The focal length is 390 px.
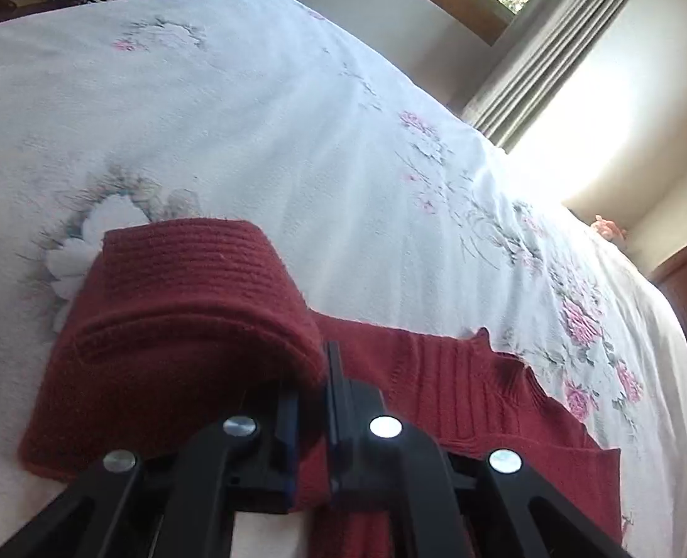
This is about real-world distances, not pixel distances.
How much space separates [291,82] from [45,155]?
484mm

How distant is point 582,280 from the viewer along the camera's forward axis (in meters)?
0.892

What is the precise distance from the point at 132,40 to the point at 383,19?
4.404 feet

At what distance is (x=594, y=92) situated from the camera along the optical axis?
52.86 inches

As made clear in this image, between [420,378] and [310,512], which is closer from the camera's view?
[310,512]

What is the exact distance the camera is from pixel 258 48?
642mm

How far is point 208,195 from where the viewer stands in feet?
1.143

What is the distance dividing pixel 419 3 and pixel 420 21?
8.7 cm

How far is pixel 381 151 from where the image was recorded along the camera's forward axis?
2.181 ft

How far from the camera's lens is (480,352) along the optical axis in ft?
1.455

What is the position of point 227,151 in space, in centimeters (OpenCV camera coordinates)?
(-13.1, -14.5, 40.9)

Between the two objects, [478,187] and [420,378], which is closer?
[420,378]

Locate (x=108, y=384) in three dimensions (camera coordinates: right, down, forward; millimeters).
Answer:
(-60, 28, 84)

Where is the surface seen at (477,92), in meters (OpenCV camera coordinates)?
(0.570, -0.761, 1.403)

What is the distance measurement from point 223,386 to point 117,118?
1.200ft

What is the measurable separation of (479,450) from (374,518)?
0.519 feet

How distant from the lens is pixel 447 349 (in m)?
0.401

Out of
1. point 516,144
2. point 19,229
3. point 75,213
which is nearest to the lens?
point 19,229

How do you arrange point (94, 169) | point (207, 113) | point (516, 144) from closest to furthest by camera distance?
1. point (94, 169)
2. point (207, 113)
3. point (516, 144)

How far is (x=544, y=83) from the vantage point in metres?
1.334

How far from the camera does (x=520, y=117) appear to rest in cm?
145.0

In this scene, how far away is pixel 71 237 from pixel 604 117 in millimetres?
2007

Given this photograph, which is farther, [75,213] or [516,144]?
[516,144]
